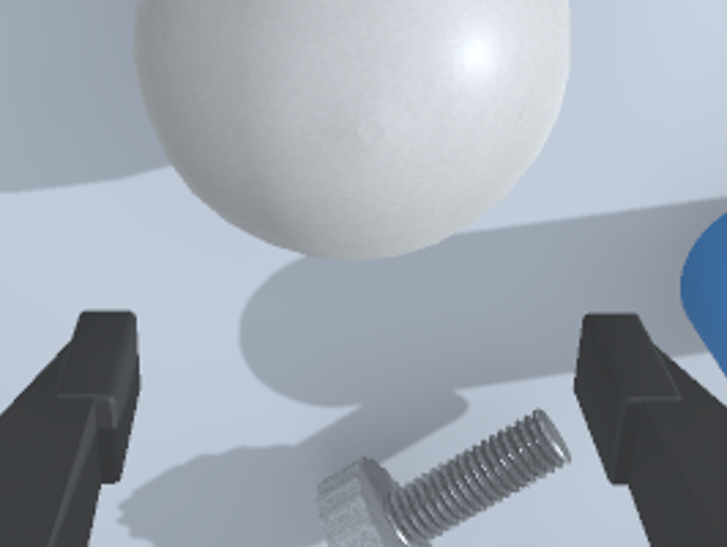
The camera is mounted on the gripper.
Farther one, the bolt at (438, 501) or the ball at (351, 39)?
bolt
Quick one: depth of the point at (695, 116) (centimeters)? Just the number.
19.9
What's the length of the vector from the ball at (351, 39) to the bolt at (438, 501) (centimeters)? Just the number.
11.6
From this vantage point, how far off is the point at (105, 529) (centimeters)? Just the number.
23.5
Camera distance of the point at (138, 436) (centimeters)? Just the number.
22.4
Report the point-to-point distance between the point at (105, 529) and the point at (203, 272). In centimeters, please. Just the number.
6.7
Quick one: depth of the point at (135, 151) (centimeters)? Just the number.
19.2
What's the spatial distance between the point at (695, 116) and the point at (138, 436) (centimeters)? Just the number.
12.3
